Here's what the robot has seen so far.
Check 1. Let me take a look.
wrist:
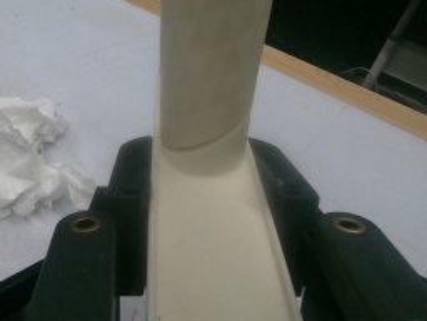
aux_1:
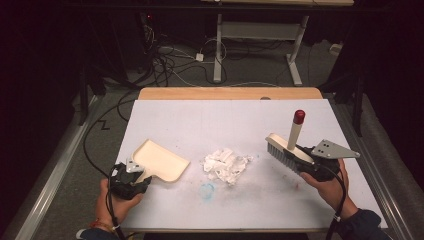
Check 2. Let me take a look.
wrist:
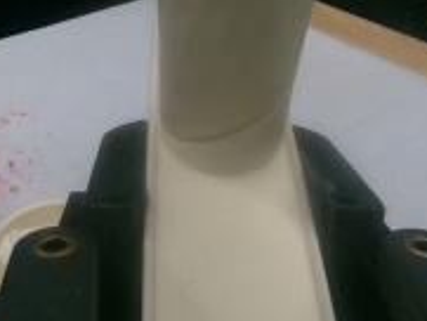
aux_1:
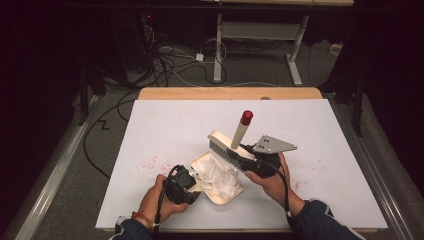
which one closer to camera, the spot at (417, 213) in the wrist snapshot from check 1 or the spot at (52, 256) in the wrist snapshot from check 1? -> spot at (52, 256) in the wrist snapshot from check 1
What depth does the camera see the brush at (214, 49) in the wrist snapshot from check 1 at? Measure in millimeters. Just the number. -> 76
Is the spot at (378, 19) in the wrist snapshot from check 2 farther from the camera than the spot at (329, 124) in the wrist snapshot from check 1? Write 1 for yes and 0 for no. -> 1
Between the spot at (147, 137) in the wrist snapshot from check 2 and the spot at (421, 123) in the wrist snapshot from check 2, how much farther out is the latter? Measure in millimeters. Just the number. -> 264
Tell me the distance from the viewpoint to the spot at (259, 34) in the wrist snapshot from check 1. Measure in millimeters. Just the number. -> 79
